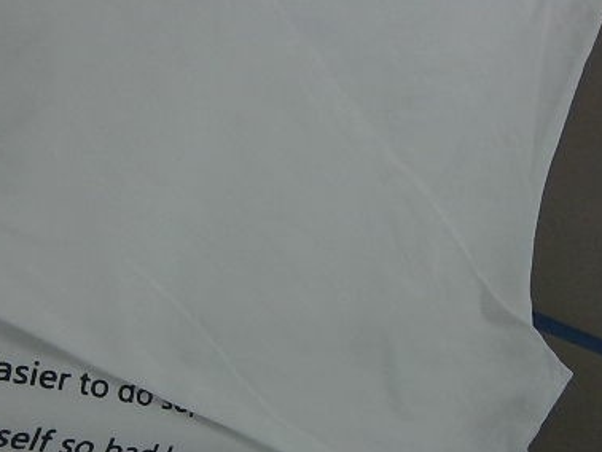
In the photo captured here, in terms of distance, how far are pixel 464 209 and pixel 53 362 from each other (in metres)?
0.23

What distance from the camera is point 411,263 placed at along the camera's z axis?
1.258 feet

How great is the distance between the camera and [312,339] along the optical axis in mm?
343

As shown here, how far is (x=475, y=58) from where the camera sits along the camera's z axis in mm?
424

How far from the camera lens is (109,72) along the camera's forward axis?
0.29 metres

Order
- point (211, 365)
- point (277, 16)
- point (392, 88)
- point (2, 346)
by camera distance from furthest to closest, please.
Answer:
point (392, 88), point (277, 16), point (211, 365), point (2, 346)

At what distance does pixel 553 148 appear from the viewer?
465 mm

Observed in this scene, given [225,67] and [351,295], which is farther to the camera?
[351,295]

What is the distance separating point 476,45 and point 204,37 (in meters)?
0.18

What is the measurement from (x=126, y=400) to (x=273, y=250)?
0.09 metres

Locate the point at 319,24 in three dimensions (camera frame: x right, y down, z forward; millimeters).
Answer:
(9, -97, 358)

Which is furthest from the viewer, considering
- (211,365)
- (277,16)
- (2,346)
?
(277,16)

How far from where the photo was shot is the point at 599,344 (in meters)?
0.49

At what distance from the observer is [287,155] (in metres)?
0.34

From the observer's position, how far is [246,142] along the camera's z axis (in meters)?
0.33

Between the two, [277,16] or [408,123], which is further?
[408,123]

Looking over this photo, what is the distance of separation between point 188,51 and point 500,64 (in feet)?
0.68

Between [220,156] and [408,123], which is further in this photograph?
[408,123]

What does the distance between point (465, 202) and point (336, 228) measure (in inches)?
3.73

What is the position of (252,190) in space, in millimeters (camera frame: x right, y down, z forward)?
(-21, -16, 330)

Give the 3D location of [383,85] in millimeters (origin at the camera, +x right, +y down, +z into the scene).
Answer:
(42, -73, 381)

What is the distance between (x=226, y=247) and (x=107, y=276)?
2.10 inches

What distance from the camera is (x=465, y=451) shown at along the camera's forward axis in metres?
0.40
